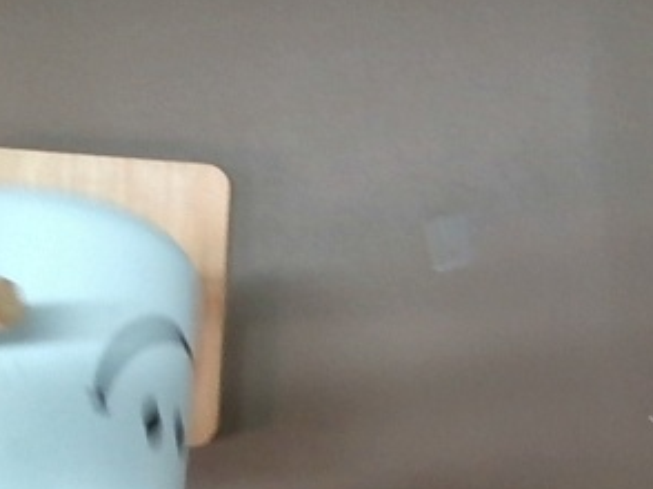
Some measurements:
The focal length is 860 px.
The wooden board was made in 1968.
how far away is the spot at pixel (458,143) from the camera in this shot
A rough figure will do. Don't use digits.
fifty centimetres

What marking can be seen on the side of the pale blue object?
It has dark markings that include a curved arc and two small dark oval spots.

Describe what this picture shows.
A slightly blurry view of a pale blue rounded object by a light wooden board at the left, with a small pale grey patch on a plain brownish-grey surface.

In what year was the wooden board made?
In 1968

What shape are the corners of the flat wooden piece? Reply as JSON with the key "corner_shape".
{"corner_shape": "rounded"}

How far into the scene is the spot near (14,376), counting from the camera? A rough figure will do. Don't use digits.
nineteen centimetres

